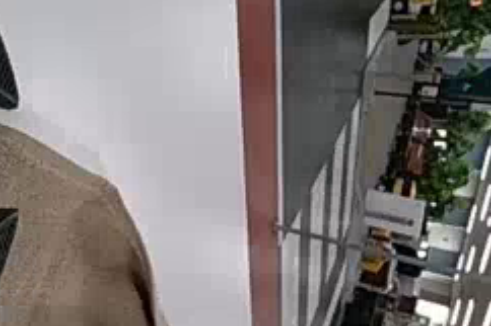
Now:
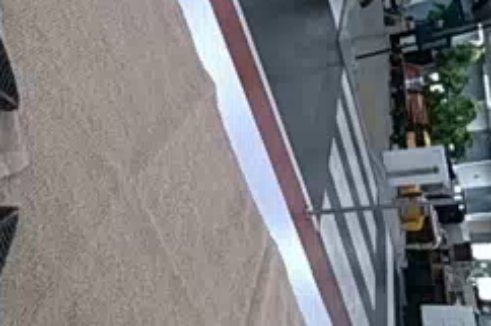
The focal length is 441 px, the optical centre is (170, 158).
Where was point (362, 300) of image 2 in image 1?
[298, 322]
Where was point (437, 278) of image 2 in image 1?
[375, 321]
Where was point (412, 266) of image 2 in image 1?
[357, 303]
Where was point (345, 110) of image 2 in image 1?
[347, 139]
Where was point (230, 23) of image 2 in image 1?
[265, 22]
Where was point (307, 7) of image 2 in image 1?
[346, 27]
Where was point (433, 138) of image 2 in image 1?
[419, 191]
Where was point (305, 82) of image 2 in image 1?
[318, 101]
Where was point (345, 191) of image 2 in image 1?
[319, 218]
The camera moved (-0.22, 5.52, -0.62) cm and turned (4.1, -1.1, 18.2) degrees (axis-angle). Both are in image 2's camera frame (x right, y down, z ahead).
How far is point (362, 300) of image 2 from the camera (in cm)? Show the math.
Match in image 1: (298, 322)
Lens distortion: small
Without the rotation = (298, 322) rotated by (-4.1, 1.1, -18.2) degrees = (362, 308)
Parallax in y = 308 - 300 = 8 px, too small to triangulate
Depth ≈ 487.5 cm
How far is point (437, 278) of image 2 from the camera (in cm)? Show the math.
Match in image 1: (375, 321)
Lens distortion: small
Without the rotation = (375, 321) rotated by (-4.1, 1.1, -18.2) degrees = (438, 282)
Parallax in y = 282 - 278 = 4 px, too small to triangulate
Depth ≈ 801.4 cm
